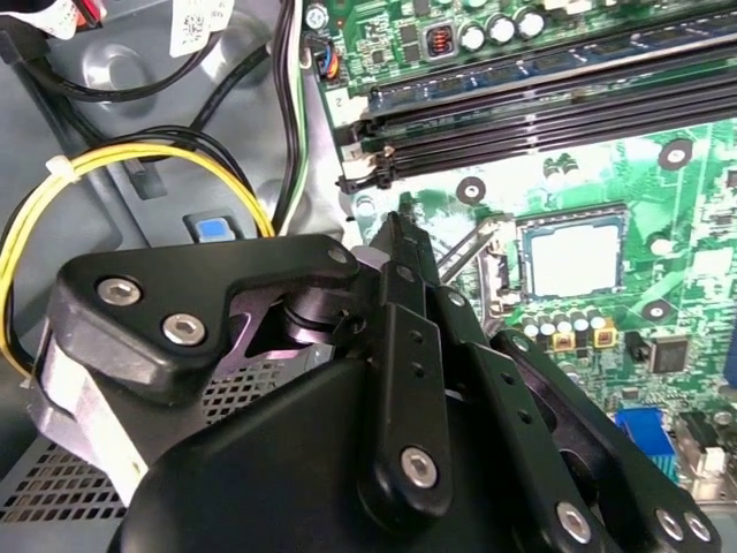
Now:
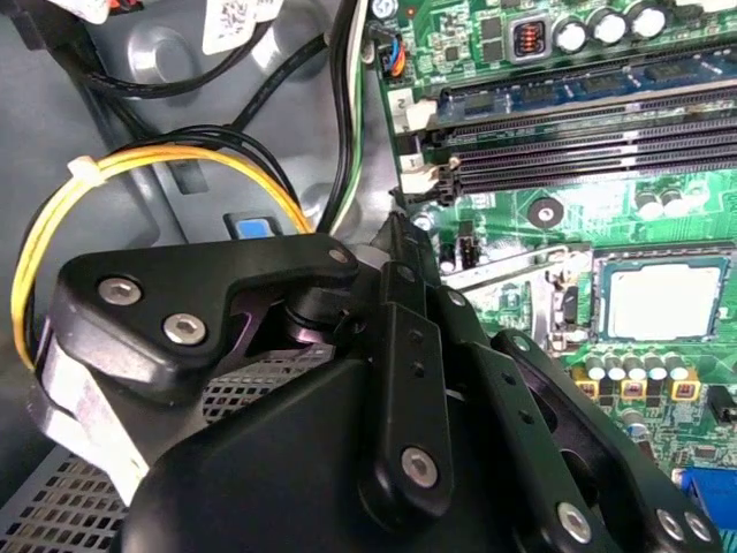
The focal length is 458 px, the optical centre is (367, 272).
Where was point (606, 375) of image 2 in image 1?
[539, 331]
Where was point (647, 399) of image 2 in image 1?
[577, 351]
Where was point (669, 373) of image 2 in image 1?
[590, 323]
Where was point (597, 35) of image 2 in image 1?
[492, 35]
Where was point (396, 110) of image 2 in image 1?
[334, 107]
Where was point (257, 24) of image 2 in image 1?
[211, 33]
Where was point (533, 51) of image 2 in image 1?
[444, 51]
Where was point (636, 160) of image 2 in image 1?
[538, 138]
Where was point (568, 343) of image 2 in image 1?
[504, 307]
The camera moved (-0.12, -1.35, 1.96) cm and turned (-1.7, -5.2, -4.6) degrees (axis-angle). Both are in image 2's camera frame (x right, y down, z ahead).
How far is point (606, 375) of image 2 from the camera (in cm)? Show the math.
In image 1: (539, 331)
Lens distortion: small
Corrected for the turn = (539, 331) rotated by (1.7, 5.2, 4.6) degrees = (582, 335)
Parallax in y = 335 - 375 = -40 px
Pixels from centre = 335 - 272 = 63 px
Depth = (focal length * move down - pixels from centre * move ahead) / parallax = (458 * (-1.35) - 63 * 1.96) / (-40) = (-618.3 - 123.48) / (-40) = -741.78 / (-40) = 18.5 cm
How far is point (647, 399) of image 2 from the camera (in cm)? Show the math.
In image 1: (577, 351)
Lens distortion: small
Corrected for the turn = (577, 351) rotated by (1.7, 5.2, 4.6) degrees = (621, 359)
Parallax in y = 359 - 399 = -40 px
Pixels from centre = 359 - 272 = 87 px
Depth = (focal length * move down - pixels from centre * move ahead) / parallax = (458 * (-1.35) - 87 * 1.96) / (-40) = (-618.3 - 170.52) / (-40) = -788.82 / (-40) = 19.7 cm
